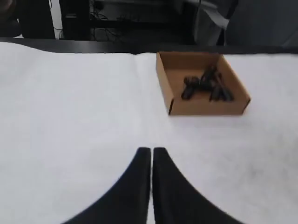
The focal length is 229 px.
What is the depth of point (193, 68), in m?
0.532
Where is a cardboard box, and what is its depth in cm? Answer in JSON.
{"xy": [209, 107], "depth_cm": 40.7}
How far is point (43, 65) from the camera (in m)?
0.485
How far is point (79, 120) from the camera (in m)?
0.382
